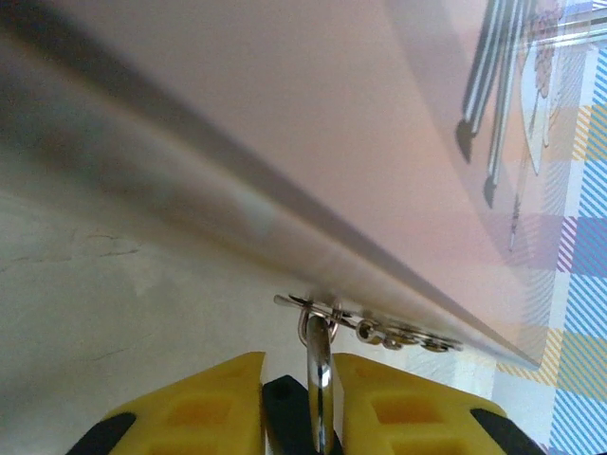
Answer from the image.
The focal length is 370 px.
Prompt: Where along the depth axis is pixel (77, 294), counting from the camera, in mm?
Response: It's about 91 millimeters away.

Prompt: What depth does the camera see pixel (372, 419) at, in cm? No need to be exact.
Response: About 6 centimeters from the camera.

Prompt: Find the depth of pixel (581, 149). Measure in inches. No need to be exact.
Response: About 22 inches from the camera.

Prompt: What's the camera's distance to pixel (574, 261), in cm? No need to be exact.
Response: The camera is 56 centimeters from pixel (574, 261).

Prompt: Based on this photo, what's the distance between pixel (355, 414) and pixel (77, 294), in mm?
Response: They're about 72 millimeters apart.

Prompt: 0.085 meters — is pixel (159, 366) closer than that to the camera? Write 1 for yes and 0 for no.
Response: 0

